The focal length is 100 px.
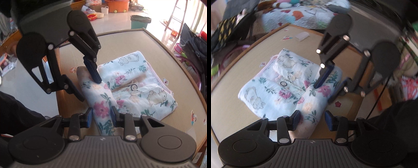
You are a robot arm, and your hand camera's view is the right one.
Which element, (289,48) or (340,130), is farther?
(289,48)

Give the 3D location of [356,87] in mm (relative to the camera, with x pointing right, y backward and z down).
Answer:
(59, -123, -2)

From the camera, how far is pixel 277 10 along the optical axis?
0.616 metres

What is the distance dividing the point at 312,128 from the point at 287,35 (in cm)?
33.9

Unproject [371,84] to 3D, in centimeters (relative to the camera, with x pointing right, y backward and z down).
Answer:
(7.3, -10.6, -0.7)

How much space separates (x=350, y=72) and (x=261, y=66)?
9.91 inches

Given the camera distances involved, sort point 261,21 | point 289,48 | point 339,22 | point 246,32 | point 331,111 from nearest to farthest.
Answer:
point 339,22 < point 331,111 < point 289,48 < point 246,32 < point 261,21

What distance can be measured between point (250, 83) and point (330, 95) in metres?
0.173

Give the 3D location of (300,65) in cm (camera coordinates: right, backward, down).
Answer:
(-3.0, -20.9, -5.4)

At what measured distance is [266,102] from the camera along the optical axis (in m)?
0.168

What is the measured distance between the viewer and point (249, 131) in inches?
2.40

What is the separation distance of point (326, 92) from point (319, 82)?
0.020 meters

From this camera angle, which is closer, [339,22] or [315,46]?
[339,22]

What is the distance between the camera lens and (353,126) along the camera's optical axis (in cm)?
9.0

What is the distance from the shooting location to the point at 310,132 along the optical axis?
14.1 cm

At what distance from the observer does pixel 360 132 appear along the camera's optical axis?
0.218 feet

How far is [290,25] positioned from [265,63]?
0.252 m

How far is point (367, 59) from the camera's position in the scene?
10.1 cm

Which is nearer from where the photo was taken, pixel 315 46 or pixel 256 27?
pixel 315 46

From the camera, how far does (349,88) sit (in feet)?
0.410

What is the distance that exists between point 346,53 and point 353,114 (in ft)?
0.659

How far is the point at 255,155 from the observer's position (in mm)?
38

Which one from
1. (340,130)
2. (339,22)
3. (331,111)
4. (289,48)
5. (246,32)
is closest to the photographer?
(340,130)
